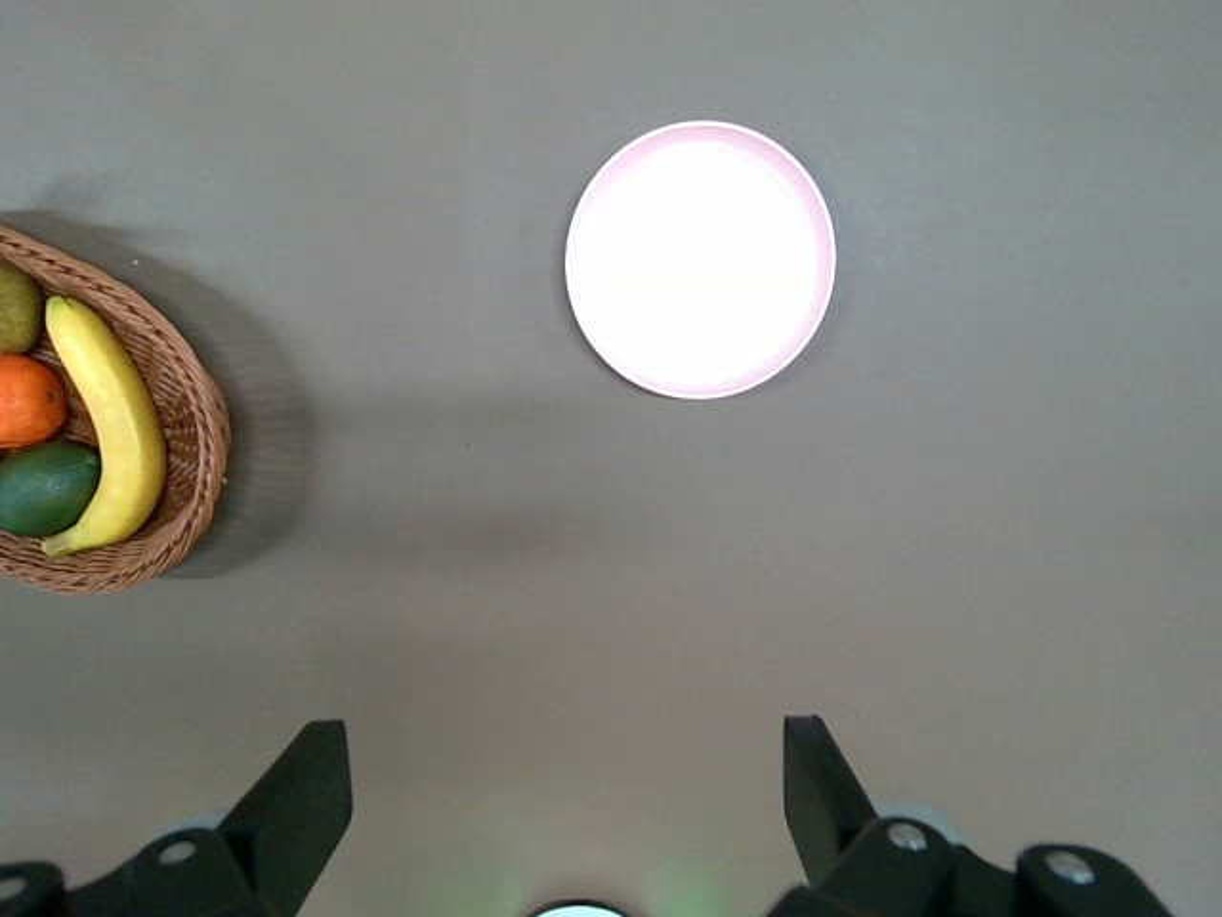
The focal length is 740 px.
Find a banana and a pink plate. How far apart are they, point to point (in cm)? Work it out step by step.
Banana: pixel (104, 373), depth: about 53.4 cm
Pink plate: pixel (701, 243), depth: about 54.8 cm
Gap in the image plane: about 44.8 cm
Depth gap = 54.8 - 53.4 = 1.4 cm
Total distance = sqrt(gap in the image plane^2 + depth gap^2) = sqrt(44.8^2 + 1.4^2) = 44.8 cm
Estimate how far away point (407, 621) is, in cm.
62.4
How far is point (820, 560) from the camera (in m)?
0.608
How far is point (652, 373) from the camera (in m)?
0.564
